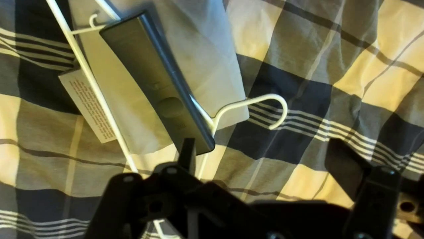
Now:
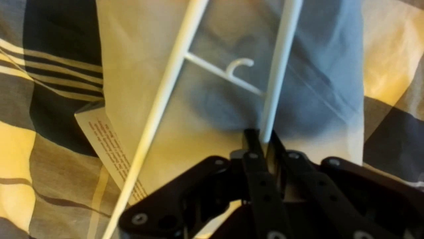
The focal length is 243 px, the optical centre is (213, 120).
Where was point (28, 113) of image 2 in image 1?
[16, 81]
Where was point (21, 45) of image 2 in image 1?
[13, 31]
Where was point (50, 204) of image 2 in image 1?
[34, 156]
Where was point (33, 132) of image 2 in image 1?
[19, 98]
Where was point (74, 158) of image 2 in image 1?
[54, 116]
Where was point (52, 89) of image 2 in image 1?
[36, 62]
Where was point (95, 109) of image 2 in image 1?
[73, 71]
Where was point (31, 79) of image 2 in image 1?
[18, 56]
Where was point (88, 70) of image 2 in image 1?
[63, 48]
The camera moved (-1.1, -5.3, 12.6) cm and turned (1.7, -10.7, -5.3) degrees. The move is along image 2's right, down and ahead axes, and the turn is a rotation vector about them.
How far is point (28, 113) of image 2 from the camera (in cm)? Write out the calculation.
Same point in image 1: (16, 81)
Lens distortion: small
Corrected for the turn = (16, 81) rotated by (-1.7, 10.7, 5.3) degrees = (86, 79)
Disparity in x = 86 - 28 = 58 px
Pixels from centre = 86 - 213 = -127 px
Depth = (focal length * move right - pixels from centre * move ahead) / disparity = (243 * (-1.1) - (-127) * 12.6) / 58 = (-267.3 - (-1600.2)) / 58 = 1332.9 / 58 = 23.0 cm
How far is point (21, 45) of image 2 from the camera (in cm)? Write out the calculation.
Same point in image 1: (13, 31)
Lens distortion: small
Corrected for the turn = (13, 31) rotated by (-1.7, 10.7, 5.3) degrees = (88, 35)
Disparity in x = 88 - 21 = 67 px
Pixels from centre = 88 - 213 = -125 px
Depth = (focal length * move right - pixels from centre * move ahead) / disparity = (243 * (-1.1) - (-125) * 12.6) / 67 = (-267.3 - (-1575)) / 67 = 1307.7 / 67 = 19.5 cm
